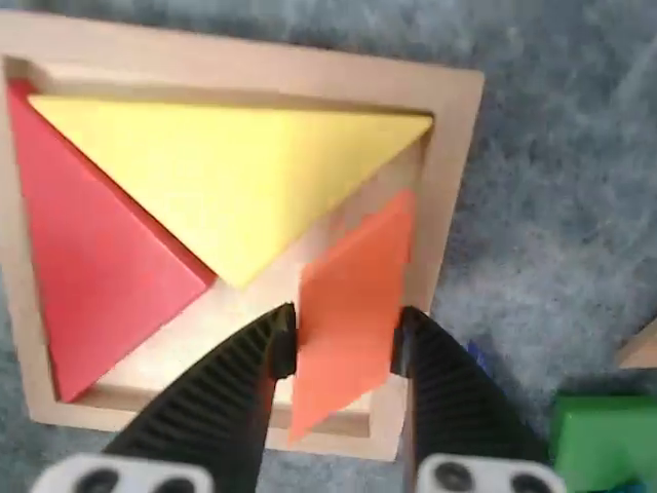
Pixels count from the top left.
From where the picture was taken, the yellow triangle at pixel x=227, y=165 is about 11.7 cm away.
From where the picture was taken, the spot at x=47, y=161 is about 12.0 cm away.
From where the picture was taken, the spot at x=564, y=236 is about 13.1 cm away.
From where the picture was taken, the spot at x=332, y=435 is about 15.2 cm away.
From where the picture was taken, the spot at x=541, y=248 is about 13.2 cm away.
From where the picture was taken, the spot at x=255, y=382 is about 9.7 cm away.
